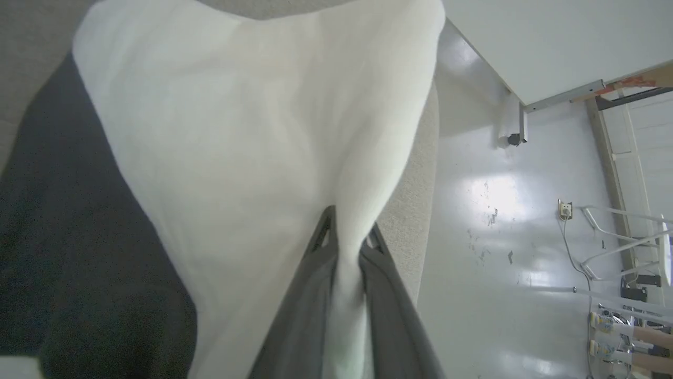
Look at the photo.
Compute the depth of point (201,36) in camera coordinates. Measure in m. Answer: 0.153
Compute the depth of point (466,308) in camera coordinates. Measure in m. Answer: 1.003
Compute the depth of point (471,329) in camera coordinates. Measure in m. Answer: 1.005
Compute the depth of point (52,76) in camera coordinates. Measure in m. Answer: 0.120
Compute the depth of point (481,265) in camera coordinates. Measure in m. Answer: 1.094
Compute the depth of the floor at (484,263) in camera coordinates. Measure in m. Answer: 1.109
